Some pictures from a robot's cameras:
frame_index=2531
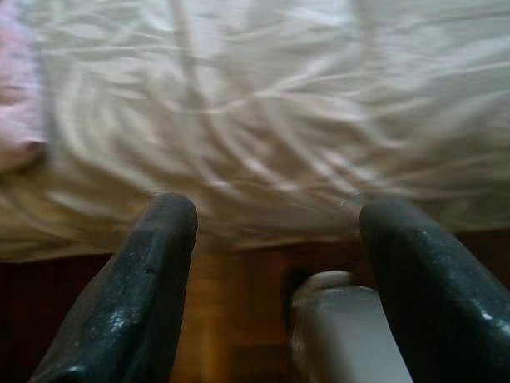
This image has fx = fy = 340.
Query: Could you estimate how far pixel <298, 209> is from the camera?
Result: 11.0 in
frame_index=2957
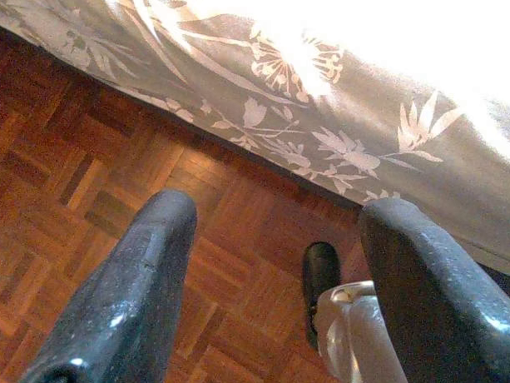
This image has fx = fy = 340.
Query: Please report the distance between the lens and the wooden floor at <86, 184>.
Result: 29.0 in
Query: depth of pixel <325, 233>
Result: 26.5 in
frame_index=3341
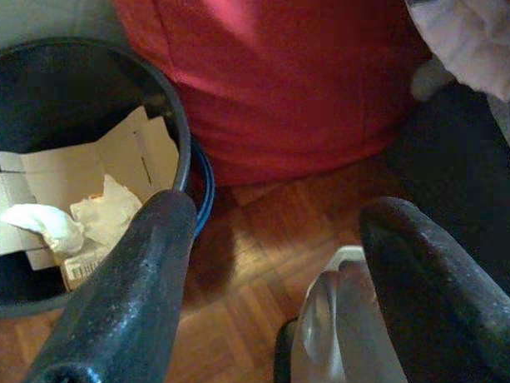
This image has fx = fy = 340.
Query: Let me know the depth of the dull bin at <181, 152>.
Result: 12.3 in
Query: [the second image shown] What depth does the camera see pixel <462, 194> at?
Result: 12.1 in
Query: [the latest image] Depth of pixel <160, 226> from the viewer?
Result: 3.0 in
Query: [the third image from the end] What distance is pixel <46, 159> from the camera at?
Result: 10.5 in
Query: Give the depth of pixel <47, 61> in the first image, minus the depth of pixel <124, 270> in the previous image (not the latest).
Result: 8.6 in
